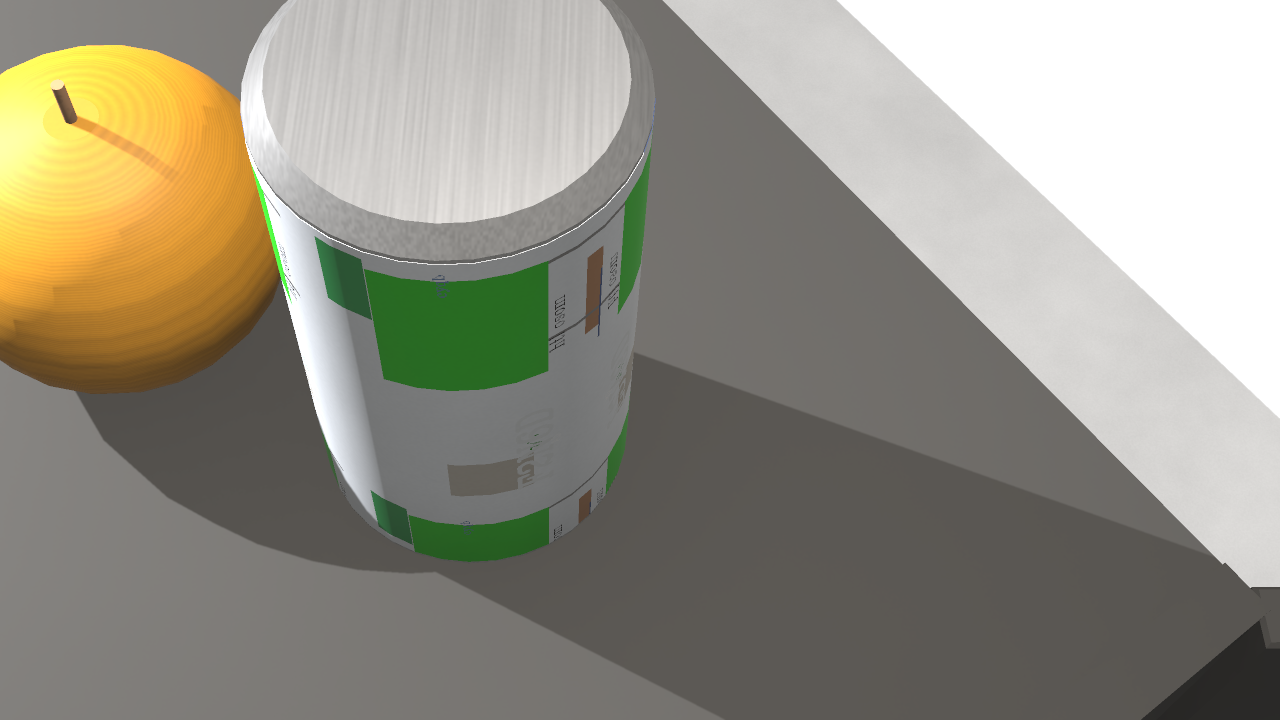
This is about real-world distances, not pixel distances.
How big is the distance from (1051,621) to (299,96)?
0.194 meters

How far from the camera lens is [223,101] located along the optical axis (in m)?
0.333

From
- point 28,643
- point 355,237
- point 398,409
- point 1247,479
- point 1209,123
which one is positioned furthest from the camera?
point 1209,123

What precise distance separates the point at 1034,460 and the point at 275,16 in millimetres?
195

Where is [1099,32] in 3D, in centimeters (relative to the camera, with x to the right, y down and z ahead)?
(21.5, -15.3, 75.4)

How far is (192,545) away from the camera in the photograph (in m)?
0.343

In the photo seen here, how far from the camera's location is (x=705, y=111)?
409mm

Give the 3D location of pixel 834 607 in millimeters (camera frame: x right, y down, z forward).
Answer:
(41, 53, 343)

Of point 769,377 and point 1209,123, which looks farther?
point 1209,123

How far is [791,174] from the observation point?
400mm

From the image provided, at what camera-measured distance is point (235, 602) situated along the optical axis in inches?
13.26

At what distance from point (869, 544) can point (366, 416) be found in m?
0.119

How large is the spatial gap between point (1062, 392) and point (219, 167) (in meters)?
0.422

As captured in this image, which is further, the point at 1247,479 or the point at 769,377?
the point at 1247,479

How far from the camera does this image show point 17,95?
1.043 ft

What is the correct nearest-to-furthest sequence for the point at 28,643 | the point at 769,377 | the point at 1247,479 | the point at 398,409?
1. the point at 398,409
2. the point at 28,643
3. the point at 769,377
4. the point at 1247,479

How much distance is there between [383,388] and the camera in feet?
0.916

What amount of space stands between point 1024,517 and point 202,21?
0.241 m

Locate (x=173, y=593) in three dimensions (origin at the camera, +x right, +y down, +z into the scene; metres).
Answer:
(-0.098, 0.049, 0.337)

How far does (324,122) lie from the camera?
248mm

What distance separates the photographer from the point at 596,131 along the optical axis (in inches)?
9.84

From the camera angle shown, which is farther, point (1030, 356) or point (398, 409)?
point (1030, 356)

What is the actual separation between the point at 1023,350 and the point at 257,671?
41.4 cm
